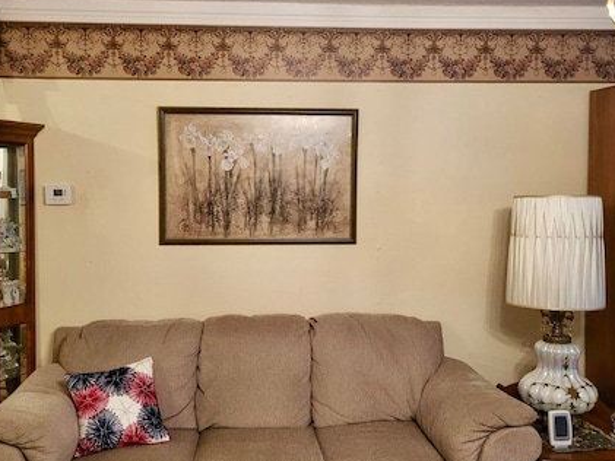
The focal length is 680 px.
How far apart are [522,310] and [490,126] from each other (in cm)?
98

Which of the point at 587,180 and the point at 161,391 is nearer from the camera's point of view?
the point at 161,391

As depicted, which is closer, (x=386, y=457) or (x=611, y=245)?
(x=386, y=457)

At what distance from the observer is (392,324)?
130 inches

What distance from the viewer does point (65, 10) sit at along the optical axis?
3250mm

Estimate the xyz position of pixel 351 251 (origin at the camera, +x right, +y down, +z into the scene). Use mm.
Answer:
(224, 110, 3506)

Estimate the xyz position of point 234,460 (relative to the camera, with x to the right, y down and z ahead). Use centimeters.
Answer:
(-29, 90, 261)

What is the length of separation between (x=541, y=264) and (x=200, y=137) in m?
1.73

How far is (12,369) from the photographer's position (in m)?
3.17

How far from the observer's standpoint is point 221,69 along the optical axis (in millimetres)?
3389

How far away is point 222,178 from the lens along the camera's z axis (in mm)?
3407

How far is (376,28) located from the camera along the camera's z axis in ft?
11.3

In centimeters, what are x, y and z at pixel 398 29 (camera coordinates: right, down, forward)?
(46, -102, 348)

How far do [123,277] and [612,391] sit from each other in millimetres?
2476

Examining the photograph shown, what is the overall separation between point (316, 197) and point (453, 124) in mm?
805

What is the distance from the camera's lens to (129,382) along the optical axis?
2.84 m

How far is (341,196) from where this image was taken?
3487 mm

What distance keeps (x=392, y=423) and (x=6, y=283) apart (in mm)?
1899

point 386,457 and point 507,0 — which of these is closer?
point 386,457

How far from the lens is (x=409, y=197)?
353 centimetres

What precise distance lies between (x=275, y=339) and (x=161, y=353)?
531 millimetres
